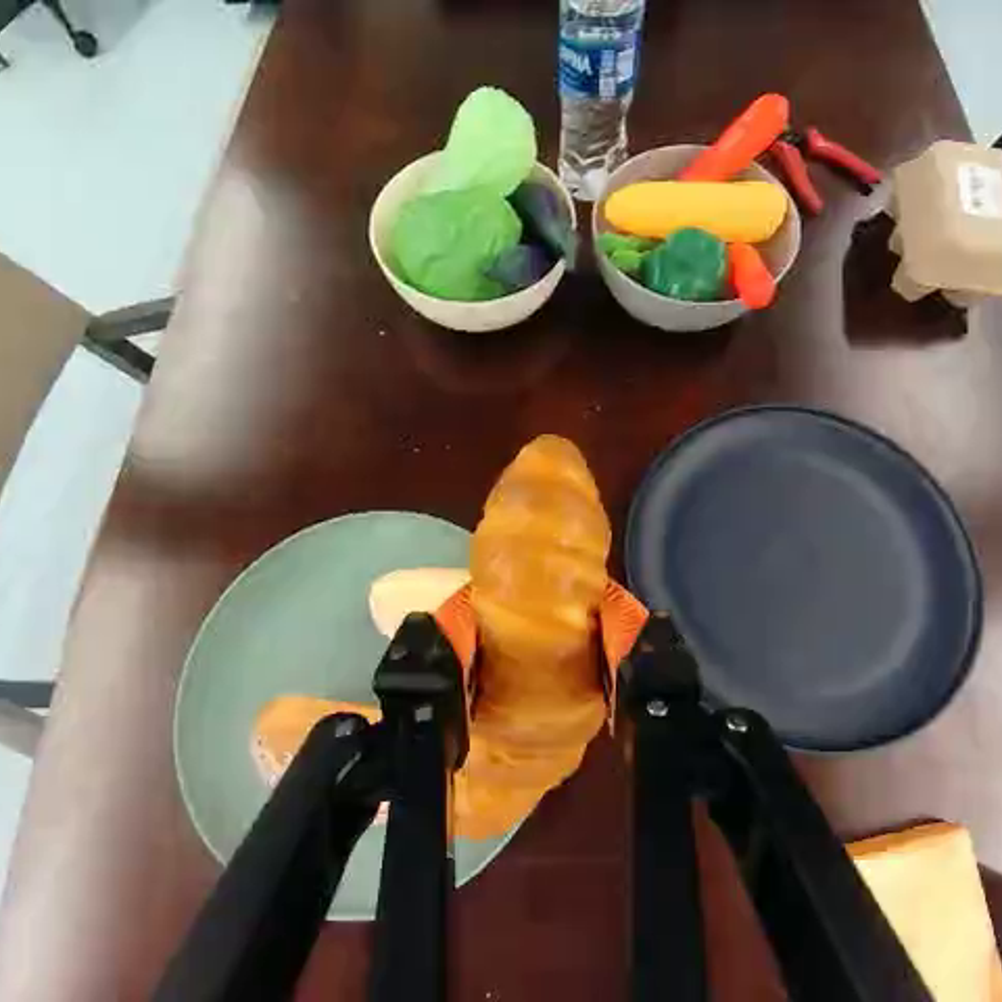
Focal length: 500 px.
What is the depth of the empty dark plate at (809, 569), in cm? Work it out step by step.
True span ≈ 25.7 cm
Endpoints: (700, 423), (925, 722)
Span in pixels = √((925 - 700)² + (722 - 423)²) = 374 px
Distance = focal length · true span / span in pixels = 500 · 25.7 / 374 = 34.4 cm
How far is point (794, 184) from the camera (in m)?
0.484
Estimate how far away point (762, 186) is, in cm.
39.9
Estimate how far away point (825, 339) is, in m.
0.438
